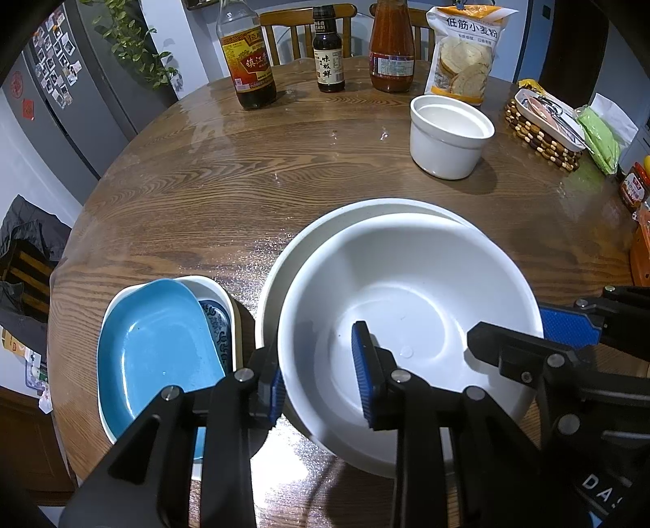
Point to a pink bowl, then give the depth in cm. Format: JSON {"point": null, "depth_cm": null}
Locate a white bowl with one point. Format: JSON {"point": [406, 308]}
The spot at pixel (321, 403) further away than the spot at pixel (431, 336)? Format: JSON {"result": false}
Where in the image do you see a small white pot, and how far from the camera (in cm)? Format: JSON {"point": [449, 138], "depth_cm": 17}
